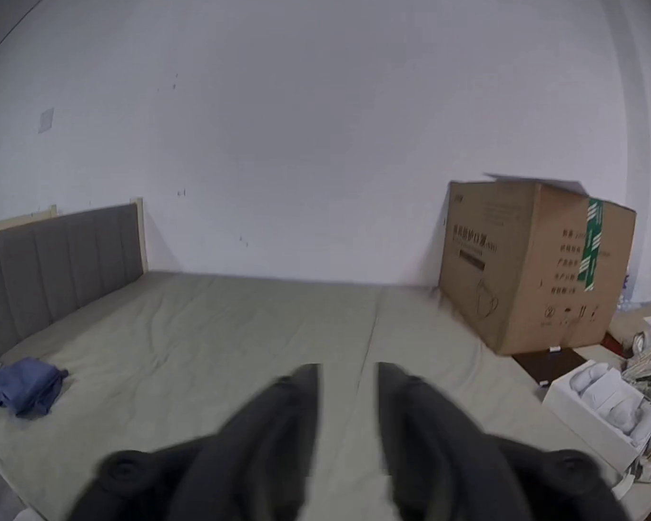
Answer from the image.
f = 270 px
The surface at (173, 381) or the surface at (398, 260), which one's closer? Format: JSON Answer: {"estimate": "surface at (173, 381)"}
what depth is the surface at (373, 368) at
Measure in millimetres. A rough figure will do. Format: JSON Answer: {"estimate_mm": 621}
What depth would a depth sensor at the camera report for the surface at (571, 317), in millimetres? A rough figure will do. Format: JSON Answer: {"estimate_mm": 591}
Which is further into the scene, the surface at (464, 360) or the surface at (359, 309)? Format: JSON Answer: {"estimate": "surface at (359, 309)"}
How far off is the surface at (484, 356) from whoever took this picture, in millimetres? A rough figure will do. Format: JSON Answer: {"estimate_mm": 643}
How far apart, point to point, are the surface at (359, 309) and the surface at (173, 381), in millimetres? A rough figure will do. Format: JSON Answer: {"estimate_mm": 648}
How far would I have to move to get from the surface at (464, 360) to the surface at (571, 317) in a straight line, in millimetres? A rough figure will do. Format: JSON Answer: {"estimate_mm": 402}
